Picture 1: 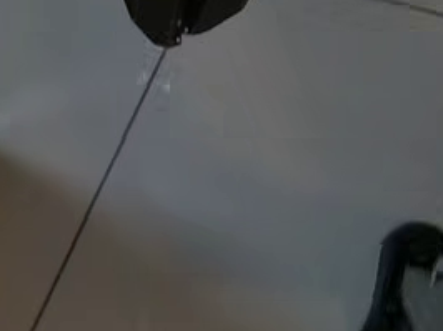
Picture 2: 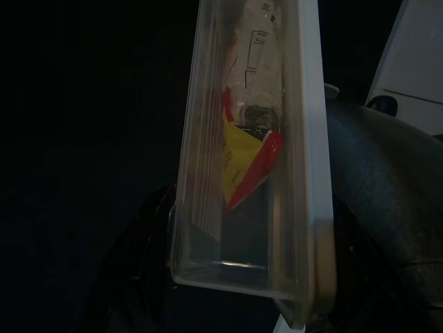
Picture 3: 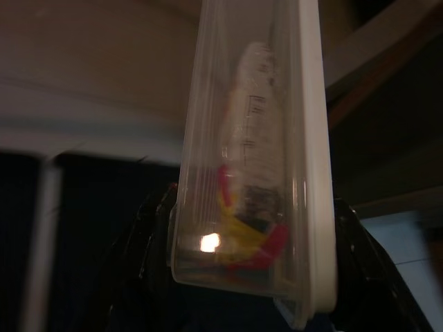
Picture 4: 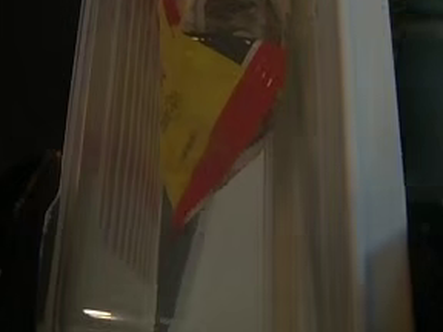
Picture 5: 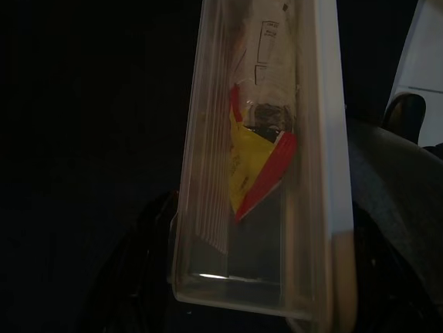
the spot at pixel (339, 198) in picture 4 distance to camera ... 97 mm
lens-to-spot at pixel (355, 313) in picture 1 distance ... 623 mm
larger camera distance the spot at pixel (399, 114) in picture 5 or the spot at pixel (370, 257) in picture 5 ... the spot at pixel (399, 114) in picture 5
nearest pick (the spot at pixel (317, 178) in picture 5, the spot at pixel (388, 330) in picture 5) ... the spot at pixel (388, 330) in picture 5
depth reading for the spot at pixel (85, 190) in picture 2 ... 395 mm
